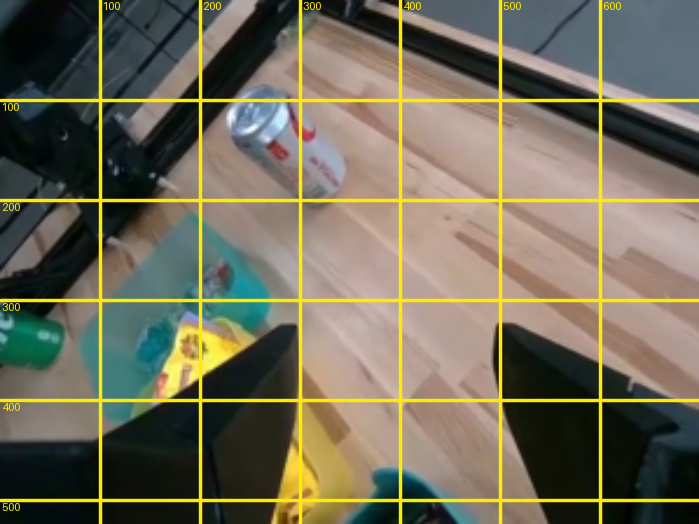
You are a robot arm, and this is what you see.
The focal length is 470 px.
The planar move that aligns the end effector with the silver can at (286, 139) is 7.5 centimeters left and 1.2 centimeters up.
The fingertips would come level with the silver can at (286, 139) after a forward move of 32.9 centimeters.
